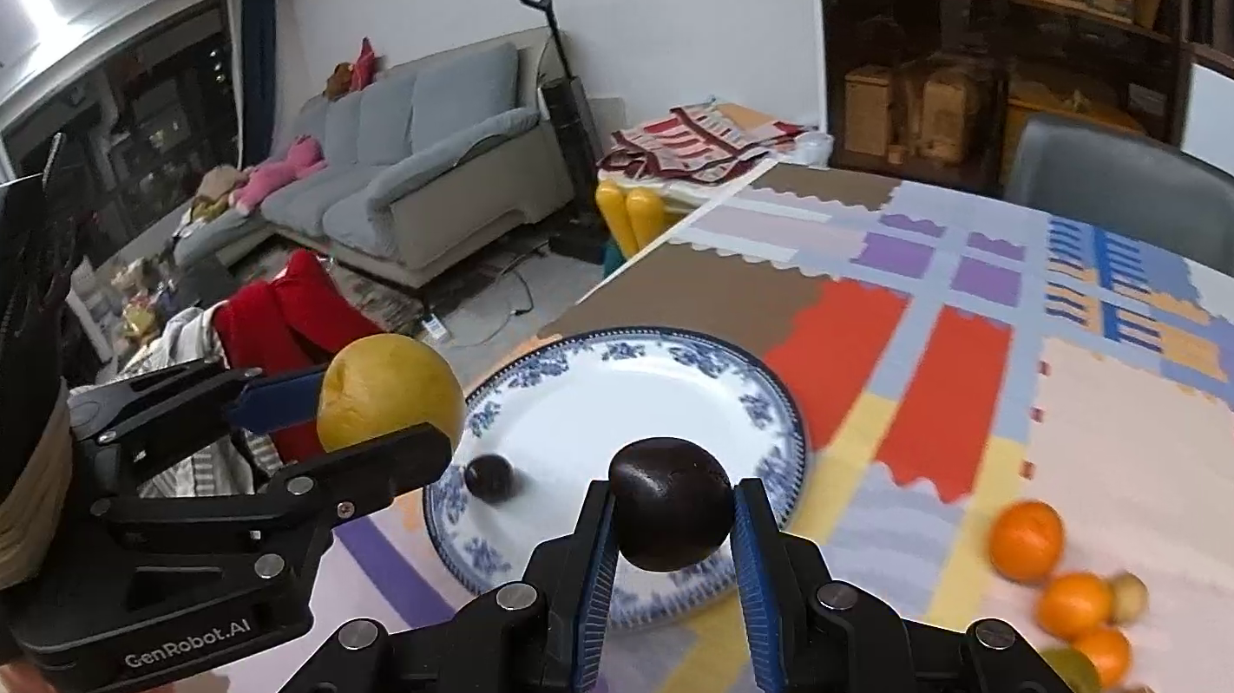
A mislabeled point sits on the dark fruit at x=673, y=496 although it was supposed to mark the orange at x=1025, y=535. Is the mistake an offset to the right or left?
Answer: left
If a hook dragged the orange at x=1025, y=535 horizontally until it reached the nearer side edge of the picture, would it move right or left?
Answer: right
